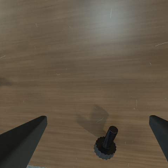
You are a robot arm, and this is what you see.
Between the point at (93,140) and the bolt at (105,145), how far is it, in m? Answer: Around 0.034 m.
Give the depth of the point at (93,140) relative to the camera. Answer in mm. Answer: Around 238 mm.
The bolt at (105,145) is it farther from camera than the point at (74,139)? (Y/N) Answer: N.
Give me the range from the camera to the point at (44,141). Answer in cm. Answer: Around 27.6 cm.
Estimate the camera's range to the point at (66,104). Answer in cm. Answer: Around 22.4 cm.
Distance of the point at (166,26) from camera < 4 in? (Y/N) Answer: N.
